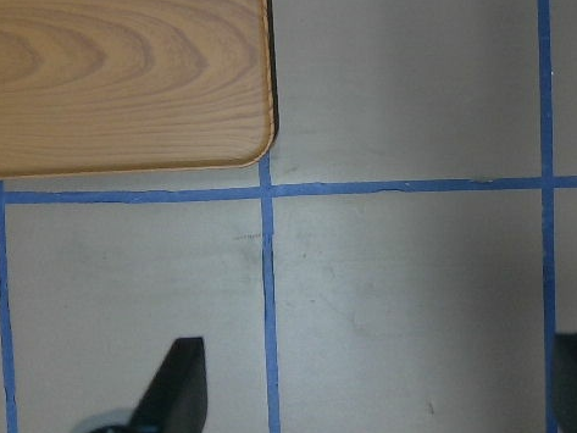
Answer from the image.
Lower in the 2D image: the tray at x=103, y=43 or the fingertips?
the fingertips
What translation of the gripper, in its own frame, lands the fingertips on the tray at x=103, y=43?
left: 8.3 in / up: 4.4 in / forward: 13.6 in
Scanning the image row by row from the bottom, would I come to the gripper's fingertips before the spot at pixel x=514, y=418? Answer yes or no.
no
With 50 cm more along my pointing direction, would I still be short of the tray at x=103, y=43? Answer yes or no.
no
